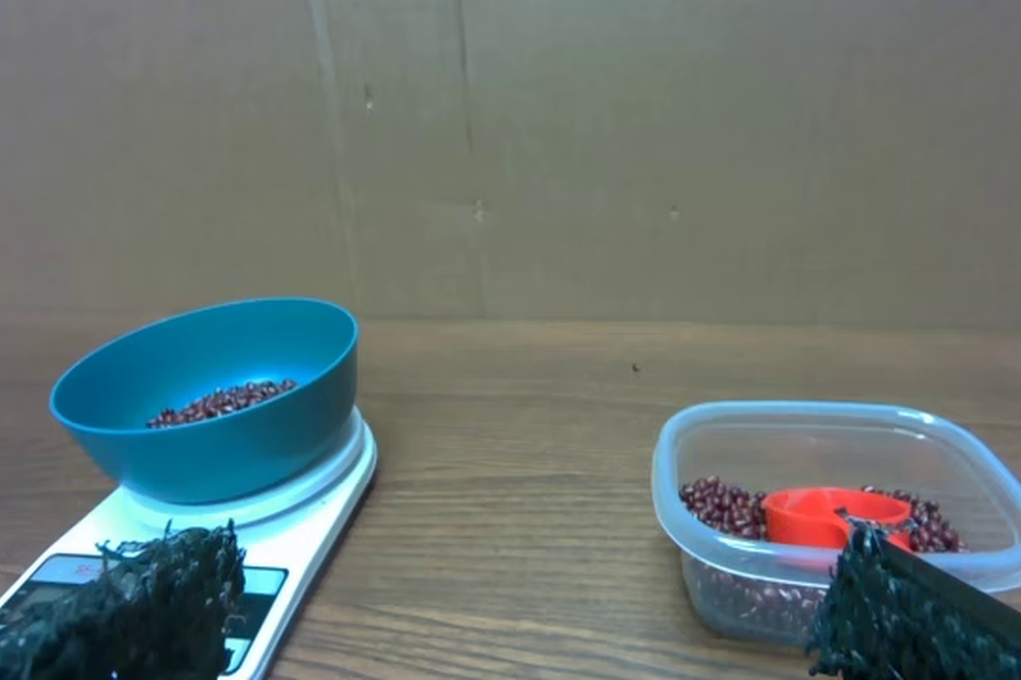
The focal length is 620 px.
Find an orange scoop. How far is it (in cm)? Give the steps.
Pixel: (804, 522)
Edge pixels: (766, 518), (908, 518)
Size in the image = 908 - 766 = 142 px
Actual size ≈ 6.2 cm
Distance = focal length * actual size / size in the image = 620 * 6.2 / 142 = 27.1 cm
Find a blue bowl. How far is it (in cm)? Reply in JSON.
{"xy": [254, 340], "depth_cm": 43.7}
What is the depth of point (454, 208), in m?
0.609
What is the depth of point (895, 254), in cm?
55.5
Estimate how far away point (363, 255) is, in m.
0.645
